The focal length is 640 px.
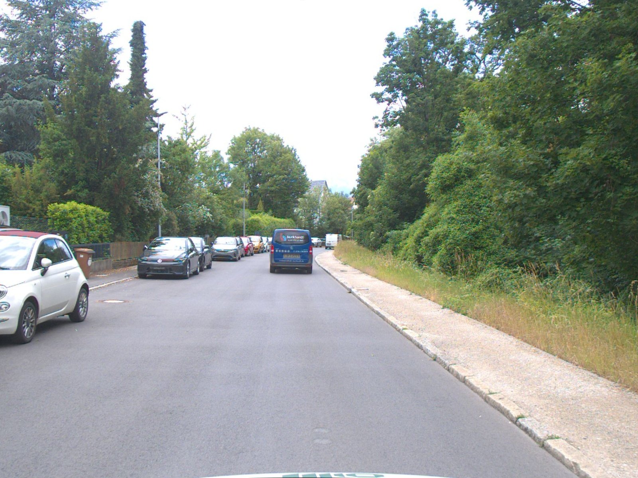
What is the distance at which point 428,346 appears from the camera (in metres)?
9.09

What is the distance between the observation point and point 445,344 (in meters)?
9.29

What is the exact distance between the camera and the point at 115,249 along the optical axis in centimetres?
2561

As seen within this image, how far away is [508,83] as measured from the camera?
15117 millimetres

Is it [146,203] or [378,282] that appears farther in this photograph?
[146,203]

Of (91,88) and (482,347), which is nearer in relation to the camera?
(482,347)

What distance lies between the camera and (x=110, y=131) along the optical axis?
83.7 feet

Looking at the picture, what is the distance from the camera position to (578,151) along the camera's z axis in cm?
1301

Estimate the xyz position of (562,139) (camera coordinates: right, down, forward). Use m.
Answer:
(5.43, -2.12, 14.51)

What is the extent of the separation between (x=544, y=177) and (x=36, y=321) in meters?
10.1

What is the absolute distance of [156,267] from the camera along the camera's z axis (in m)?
22.1

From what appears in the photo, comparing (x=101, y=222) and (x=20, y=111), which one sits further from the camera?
(x=20, y=111)

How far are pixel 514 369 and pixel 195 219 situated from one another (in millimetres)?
40842

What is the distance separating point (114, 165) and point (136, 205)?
3299mm

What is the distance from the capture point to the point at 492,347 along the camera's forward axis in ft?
29.3

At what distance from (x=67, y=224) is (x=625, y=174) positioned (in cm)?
1628

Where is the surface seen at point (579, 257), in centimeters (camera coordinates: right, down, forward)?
(754, 50, 1888)

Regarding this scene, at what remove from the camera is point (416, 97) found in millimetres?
38268

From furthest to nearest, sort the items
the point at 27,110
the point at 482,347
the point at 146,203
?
the point at 27,110
the point at 146,203
the point at 482,347

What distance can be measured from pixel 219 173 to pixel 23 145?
990 inches

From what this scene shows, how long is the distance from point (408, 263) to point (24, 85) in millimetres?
25130

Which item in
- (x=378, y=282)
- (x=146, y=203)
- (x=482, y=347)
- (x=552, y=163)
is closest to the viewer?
(x=482, y=347)

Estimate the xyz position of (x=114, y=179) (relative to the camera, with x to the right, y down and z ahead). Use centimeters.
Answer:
(-786, -221, 2453)
